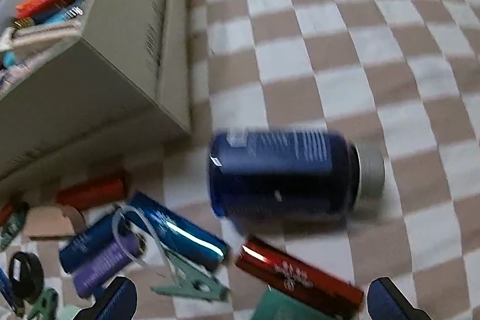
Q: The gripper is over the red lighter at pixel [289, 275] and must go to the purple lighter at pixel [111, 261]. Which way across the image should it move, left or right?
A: left
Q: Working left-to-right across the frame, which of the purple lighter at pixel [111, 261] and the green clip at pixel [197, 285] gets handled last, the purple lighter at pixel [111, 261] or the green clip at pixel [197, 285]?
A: the green clip
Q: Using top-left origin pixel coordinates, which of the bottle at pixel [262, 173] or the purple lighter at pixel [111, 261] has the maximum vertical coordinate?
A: the purple lighter
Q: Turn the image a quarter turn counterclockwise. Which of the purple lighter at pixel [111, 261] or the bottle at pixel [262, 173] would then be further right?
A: the purple lighter
